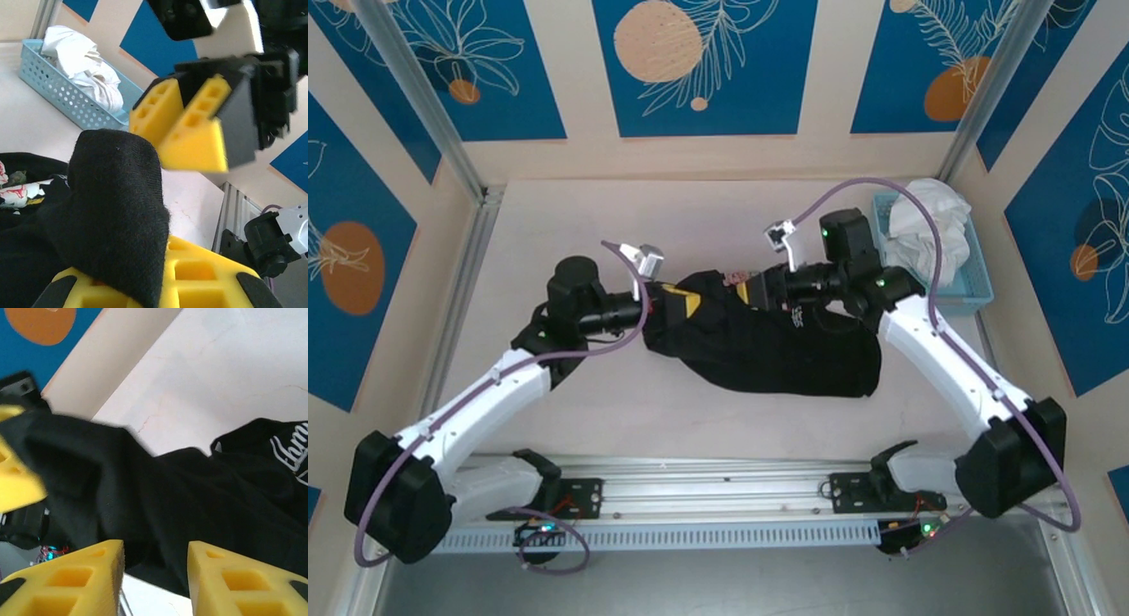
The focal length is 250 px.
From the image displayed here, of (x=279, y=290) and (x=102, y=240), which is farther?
(x=279, y=290)

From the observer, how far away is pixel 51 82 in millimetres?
539

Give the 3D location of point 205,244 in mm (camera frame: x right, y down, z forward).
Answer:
(107, 186, 520)

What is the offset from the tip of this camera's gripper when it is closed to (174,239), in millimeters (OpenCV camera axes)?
(6, -6, -9)

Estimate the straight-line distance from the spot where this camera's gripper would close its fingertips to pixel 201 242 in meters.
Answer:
0.460

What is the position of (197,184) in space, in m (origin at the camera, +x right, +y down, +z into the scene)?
(0.116, 0.081, 0.668)

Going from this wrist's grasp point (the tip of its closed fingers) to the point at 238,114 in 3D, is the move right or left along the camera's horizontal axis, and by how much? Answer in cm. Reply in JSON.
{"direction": "right", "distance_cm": 4.7}

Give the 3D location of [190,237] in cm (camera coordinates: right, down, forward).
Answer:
(7.5, 16.8, 51.1)

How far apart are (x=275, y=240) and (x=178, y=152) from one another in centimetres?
35.7

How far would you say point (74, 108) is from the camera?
545 mm

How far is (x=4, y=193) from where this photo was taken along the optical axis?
26.2cm

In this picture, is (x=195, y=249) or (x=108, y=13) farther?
(x=108, y=13)

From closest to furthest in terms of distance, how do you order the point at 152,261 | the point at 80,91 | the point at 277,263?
the point at 152,261 → the point at 277,263 → the point at 80,91

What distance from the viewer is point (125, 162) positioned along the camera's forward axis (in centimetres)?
7.9

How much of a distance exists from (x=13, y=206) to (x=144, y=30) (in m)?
0.574

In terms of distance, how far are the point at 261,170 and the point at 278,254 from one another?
0.353 meters

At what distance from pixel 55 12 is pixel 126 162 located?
32.02 inches

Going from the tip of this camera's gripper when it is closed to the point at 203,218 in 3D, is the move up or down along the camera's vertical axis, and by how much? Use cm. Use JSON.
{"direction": "down", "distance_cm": 11.3}

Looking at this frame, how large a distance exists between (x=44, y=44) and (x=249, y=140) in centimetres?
56.9

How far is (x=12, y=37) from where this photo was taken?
0.696 m

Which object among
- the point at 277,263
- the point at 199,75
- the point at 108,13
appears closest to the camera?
the point at 199,75

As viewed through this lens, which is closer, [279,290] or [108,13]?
[279,290]

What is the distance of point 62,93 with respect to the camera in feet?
1.774

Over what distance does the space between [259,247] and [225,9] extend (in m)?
0.389

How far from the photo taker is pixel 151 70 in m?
0.709

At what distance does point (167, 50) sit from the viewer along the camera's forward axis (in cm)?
67.5

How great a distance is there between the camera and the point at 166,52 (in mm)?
678
